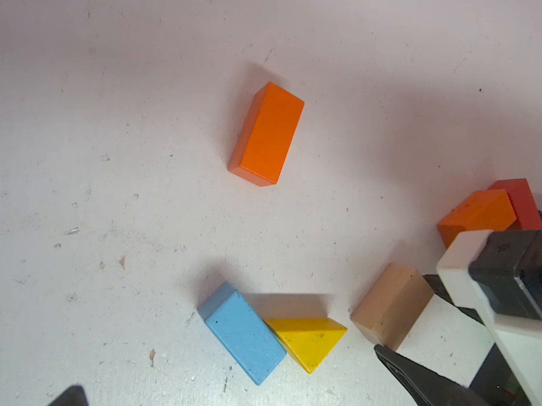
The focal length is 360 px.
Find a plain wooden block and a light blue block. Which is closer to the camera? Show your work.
Plain wooden block: at (394, 303), depth ≈ 27.6 cm
Light blue block: at (236, 325), depth ≈ 23.2 cm
Depths: 23.2 < 27.6
Closer: light blue block
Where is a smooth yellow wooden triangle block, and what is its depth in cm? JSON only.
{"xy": [308, 337], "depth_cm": 24.9}
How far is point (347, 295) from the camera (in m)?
0.29
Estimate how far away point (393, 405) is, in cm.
30.6
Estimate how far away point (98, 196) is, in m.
0.23
